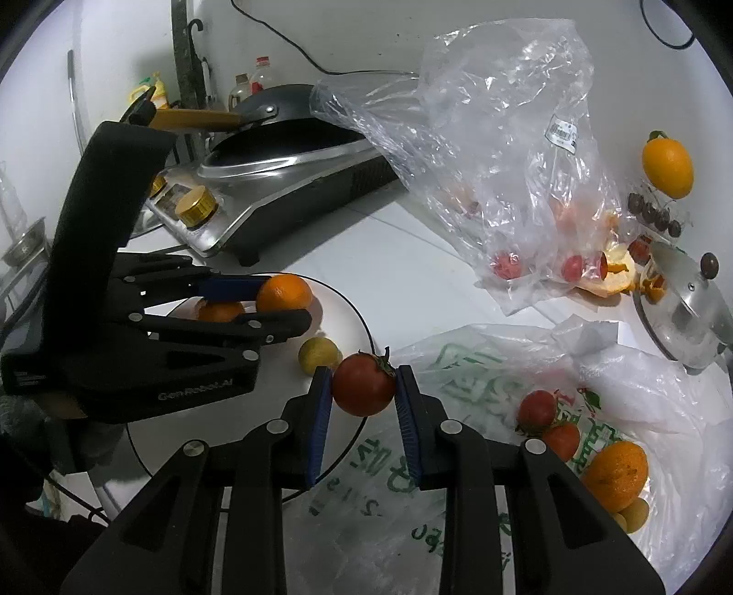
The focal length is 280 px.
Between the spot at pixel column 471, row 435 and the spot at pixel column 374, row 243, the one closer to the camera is the spot at pixel column 471, row 435.
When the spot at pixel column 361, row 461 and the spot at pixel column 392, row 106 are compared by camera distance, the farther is the spot at pixel column 392, row 106.
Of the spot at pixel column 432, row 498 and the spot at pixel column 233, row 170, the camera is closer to the spot at pixel column 432, row 498.
